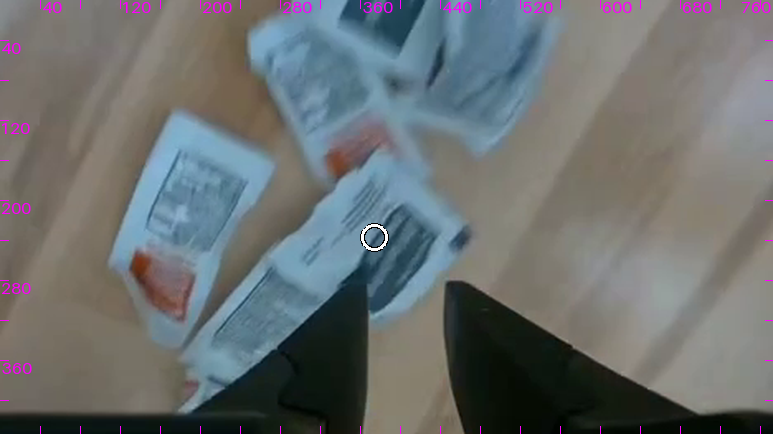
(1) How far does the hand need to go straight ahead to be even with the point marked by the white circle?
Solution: around 6.0 centimeters
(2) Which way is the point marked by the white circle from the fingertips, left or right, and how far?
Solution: left: 0.6 centimeters
